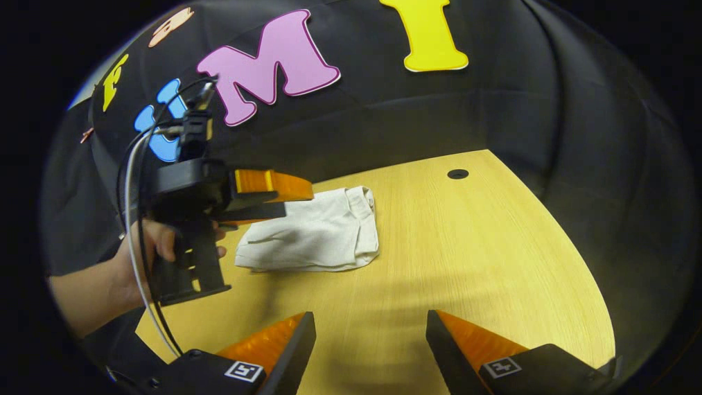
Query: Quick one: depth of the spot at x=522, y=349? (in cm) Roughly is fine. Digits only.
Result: 6
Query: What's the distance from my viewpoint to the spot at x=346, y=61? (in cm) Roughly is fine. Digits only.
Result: 45
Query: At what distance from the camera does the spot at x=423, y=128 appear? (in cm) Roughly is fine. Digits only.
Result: 57
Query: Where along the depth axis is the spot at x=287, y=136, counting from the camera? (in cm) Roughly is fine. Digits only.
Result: 62
